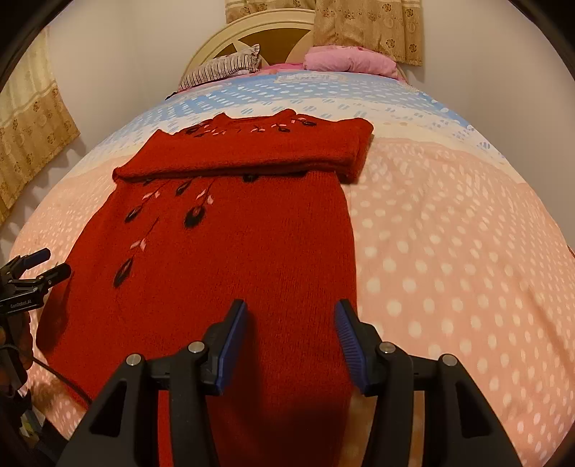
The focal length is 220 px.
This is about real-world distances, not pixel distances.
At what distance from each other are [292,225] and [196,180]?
0.475 feet

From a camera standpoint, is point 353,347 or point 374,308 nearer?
point 353,347

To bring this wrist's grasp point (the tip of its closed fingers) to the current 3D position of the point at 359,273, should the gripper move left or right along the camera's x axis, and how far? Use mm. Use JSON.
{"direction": "right", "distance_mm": 46}

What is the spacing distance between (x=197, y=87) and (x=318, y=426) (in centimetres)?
172.9

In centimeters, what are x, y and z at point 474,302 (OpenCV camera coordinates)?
(13.2, 3.8, 11.3)

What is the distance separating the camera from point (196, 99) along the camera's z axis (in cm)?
72.8

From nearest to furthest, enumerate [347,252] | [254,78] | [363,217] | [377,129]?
1. [347,252]
2. [363,217]
3. [377,129]
4. [254,78]

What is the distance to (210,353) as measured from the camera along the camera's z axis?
0.072m

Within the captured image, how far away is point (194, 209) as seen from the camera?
199mm

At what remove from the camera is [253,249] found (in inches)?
6.30

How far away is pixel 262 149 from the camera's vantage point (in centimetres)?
24.2

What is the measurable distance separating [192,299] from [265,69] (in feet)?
5.470

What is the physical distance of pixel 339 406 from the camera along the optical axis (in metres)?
0.091

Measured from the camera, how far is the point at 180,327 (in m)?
0.126

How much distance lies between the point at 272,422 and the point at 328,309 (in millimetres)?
73

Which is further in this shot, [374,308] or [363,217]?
[363,217]

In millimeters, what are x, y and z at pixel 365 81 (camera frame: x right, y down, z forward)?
(313, -686, 679)

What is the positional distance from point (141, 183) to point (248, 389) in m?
0.304

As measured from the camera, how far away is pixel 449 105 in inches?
46.72

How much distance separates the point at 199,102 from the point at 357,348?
87.9 centimetres

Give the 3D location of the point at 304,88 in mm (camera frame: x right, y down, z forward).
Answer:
(48, -511, 573)

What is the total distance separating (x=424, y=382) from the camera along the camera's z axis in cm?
6.0

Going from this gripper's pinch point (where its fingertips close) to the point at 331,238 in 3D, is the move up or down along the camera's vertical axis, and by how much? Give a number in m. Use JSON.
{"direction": "up", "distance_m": 0.044}

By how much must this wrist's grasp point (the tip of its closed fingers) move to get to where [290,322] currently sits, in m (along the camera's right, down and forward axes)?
(-0.001, 0.007, -0.006)

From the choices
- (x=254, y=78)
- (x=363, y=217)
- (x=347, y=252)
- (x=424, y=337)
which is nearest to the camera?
(x=424, y=337)

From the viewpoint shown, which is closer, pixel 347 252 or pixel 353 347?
pixel 353 347

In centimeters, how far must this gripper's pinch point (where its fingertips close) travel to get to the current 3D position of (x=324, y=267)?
3.5
